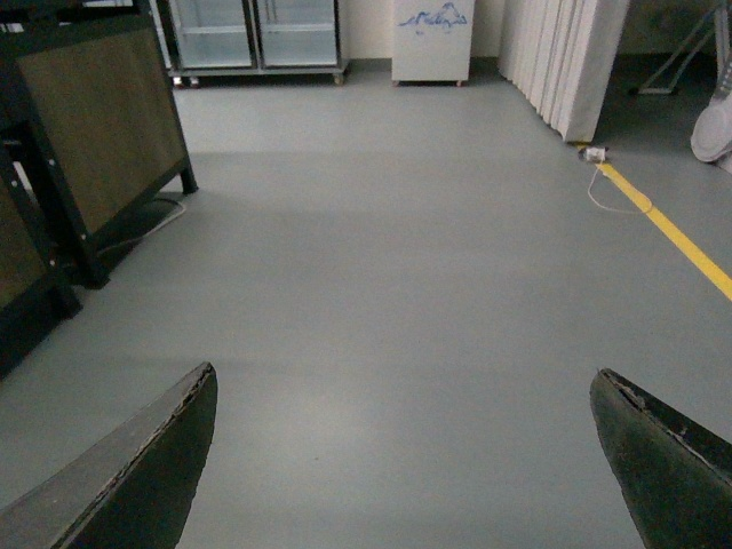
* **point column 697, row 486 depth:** 71mm
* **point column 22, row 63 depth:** 1019mm
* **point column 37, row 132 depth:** 1050mm
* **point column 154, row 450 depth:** 74mm
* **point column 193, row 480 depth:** 88mm
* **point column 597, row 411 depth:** 97mm
